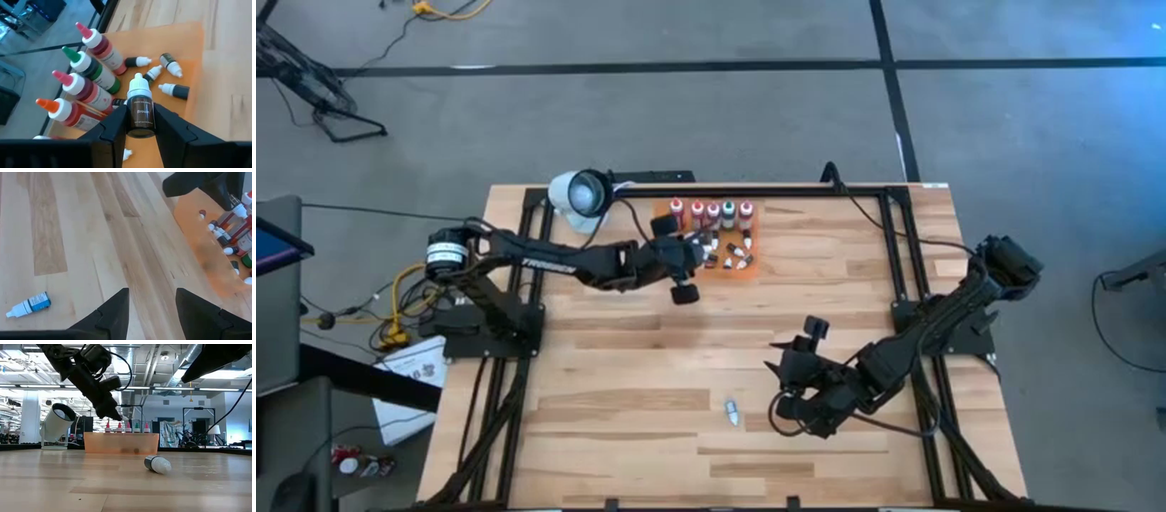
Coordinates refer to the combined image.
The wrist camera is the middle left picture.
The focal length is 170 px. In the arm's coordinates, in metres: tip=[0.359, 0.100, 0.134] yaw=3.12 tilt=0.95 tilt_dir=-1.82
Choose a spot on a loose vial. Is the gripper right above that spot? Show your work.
Loose vial: pixel (28, 306)
Going straight down, the gripper lands at: (111, 334)
Offset right in the picture ≈ -0.109 m
Offset up in the picture ≈ 0.024 m
Picture right, in the arm's axes = (cos(yaw), sin(yaw)) = (cos(3.12), sin(3.12)) = (-1.000, 0.022)
Picture up, in the arm's axes = (-sin(yaw), cos(yaw)) = (-0.022, -1.000)
Move = offset right × picture right + offset up × picture up = -0.109 × (-1.000, 0.022) + 0.024 × (-0.022, -1.000) = (0.108, -0.026) m
New position = tip + move = (0.359, 0.100) + (0.108, -0.026) = (0.467, 0.074) m
Distance to move = √(0.108² + (-0.026)²) = 0.111 m
Lined up (within 0.02 m)? 0.111 ≥ 0.02, so no
